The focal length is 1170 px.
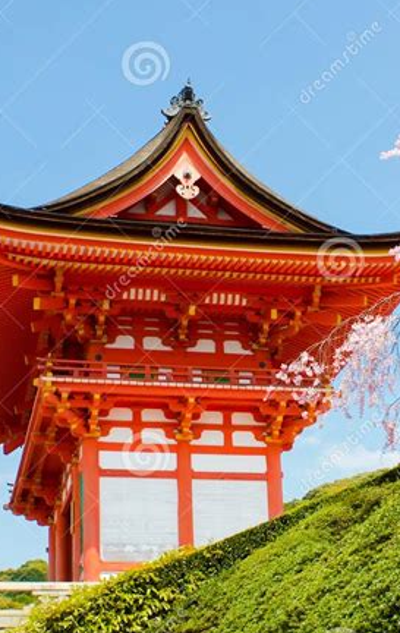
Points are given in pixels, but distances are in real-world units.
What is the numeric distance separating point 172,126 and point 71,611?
36.2ft

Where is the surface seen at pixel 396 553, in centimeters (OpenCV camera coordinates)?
(144, 173, 844)

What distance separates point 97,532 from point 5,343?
19.5 feet

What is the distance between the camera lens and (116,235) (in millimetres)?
19100

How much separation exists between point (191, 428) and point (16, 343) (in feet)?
16.6

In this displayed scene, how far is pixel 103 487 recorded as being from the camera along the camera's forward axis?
62.9 ft

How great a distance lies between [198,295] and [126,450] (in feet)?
9.70

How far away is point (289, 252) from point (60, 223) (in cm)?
381

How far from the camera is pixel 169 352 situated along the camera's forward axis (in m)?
20.6

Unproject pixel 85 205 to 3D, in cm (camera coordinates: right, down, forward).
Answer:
(-195, -189, 2023)

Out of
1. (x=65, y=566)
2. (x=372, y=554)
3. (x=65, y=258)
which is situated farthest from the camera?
(x=65, y=566)

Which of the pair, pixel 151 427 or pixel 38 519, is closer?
pixel 151 427

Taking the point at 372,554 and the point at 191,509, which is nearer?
the point at 372,554

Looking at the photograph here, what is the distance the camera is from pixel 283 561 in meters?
10.3

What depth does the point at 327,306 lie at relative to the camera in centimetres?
2113

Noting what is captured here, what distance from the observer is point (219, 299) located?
20.5 metres

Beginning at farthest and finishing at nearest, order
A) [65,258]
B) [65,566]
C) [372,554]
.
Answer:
[65,566] → [65,258] → [372,554]

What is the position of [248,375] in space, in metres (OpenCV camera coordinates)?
(0.85, 1.04, 20.43)

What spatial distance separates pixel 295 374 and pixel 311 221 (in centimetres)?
285

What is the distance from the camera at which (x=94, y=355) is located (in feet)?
66.1

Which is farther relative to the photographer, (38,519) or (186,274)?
(38,519)

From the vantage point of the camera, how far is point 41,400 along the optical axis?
788 inches

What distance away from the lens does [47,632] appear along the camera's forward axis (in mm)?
13556
